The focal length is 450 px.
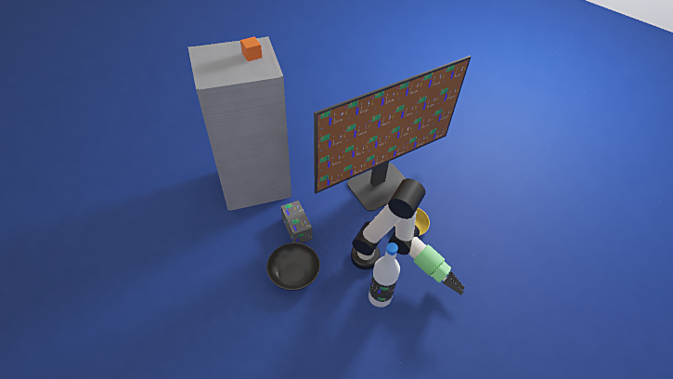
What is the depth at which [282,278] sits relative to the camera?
4.808 feet

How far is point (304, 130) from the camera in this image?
1.910 metres

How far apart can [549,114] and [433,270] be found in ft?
3.700

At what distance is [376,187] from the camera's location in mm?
1715

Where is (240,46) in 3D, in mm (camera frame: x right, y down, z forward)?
(-282, -421, 1339)

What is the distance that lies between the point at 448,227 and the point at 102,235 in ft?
3.977

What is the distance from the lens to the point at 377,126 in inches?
56.58

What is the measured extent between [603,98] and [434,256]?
55.04 inches

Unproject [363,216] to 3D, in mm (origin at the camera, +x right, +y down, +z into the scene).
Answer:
(99, 101, 1637)

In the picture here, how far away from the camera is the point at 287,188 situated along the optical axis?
64.35 inches

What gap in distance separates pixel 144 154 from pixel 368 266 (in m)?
0.997

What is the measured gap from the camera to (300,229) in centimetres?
150.3

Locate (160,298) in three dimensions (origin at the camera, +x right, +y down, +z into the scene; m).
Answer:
(-0.552, 0.342, 1.413)

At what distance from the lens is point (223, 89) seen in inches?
48.51

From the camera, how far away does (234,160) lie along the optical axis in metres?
1.447

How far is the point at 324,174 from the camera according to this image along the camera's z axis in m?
1.465

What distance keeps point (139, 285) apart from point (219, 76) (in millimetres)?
714

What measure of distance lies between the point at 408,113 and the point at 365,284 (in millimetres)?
583
